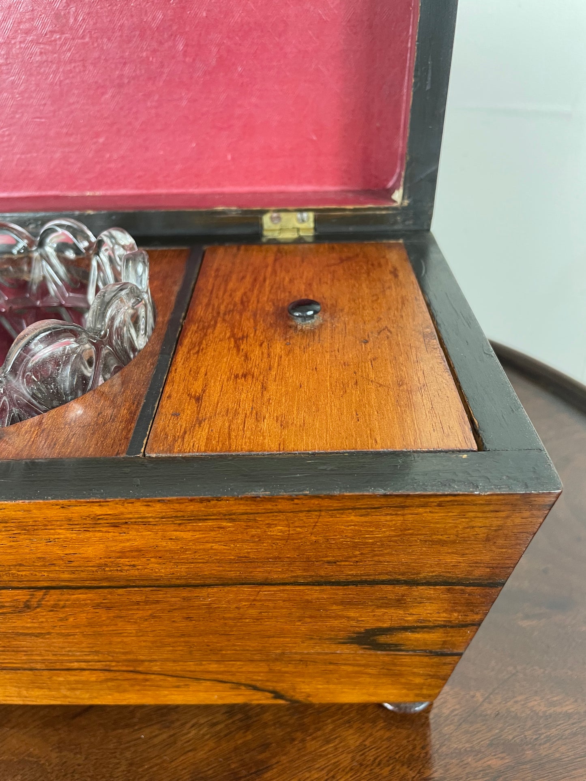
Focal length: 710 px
What's the mahogany compartment cover at (308, 362)'s width? A rough figure will do. roughly 10 cm
Need to know the nearer one: the mahogany compartment cover at (308, 362) or the glass foot at (406, 707). the mahogany compartment cover
Quick one: depth of the brass hinge at (288, 225)? A rough figure will do. roughly 33 cm
